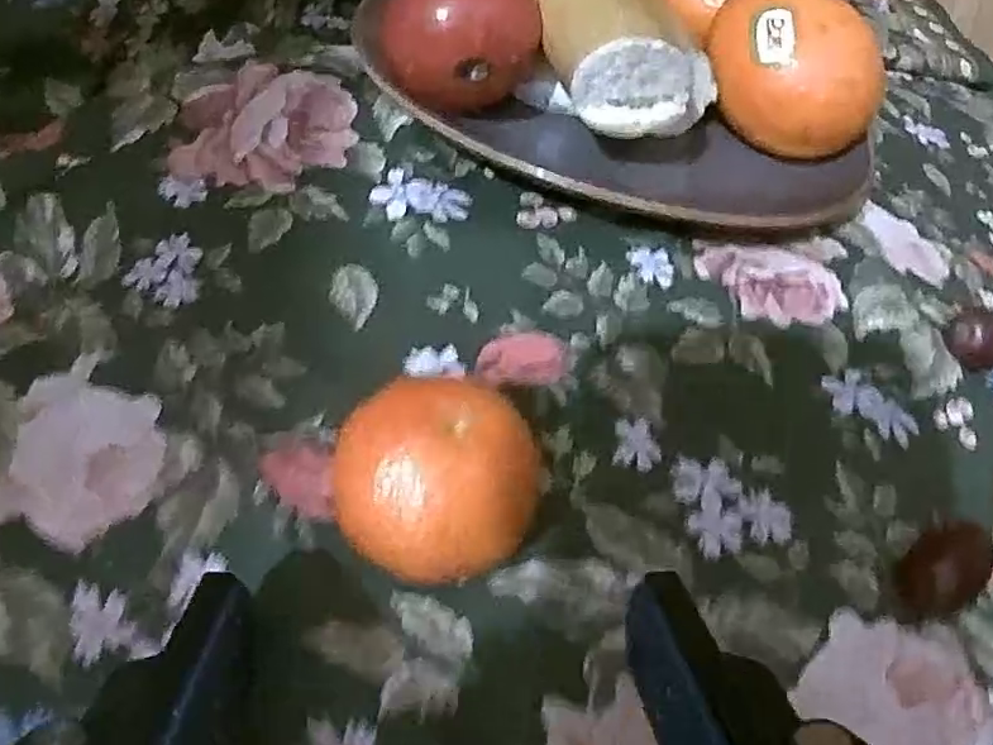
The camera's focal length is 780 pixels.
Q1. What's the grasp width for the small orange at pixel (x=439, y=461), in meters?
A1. 0.034 m.

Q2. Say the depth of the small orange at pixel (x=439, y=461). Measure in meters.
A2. 0.123 m.

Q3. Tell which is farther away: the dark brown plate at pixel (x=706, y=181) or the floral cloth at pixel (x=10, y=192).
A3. The dark brown plate.

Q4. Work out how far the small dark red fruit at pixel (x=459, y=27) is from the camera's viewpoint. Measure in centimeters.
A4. 20.1 cm.

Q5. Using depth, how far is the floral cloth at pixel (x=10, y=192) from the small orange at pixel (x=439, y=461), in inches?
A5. 6.2 in.

